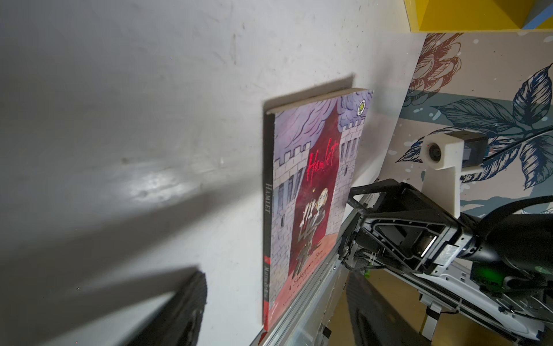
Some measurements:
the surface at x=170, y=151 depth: 6.3 cm
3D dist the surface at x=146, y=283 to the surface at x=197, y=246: 2.1 cm
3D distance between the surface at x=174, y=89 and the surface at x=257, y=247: 10.4 cm
